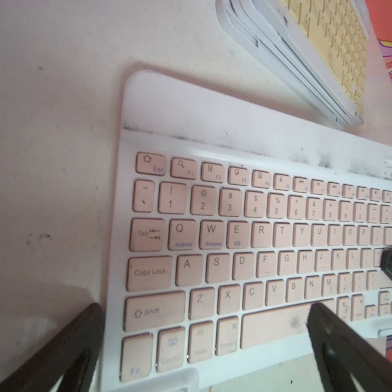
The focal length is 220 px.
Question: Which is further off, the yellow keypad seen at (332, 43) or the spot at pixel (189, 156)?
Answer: The yellow keypad seen at (332, 43) is further.

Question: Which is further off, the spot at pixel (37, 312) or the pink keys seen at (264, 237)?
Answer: The pink keys seen at (264, 237) is further.

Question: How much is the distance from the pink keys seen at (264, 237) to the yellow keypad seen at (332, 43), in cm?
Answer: Roughly 18.9 cm.

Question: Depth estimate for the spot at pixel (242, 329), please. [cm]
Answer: 12.4 cm.

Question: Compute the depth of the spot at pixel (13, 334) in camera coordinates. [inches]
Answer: Looks like 3.2 in.

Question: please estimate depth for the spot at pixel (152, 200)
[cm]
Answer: I'd estimate 10.4 cm.

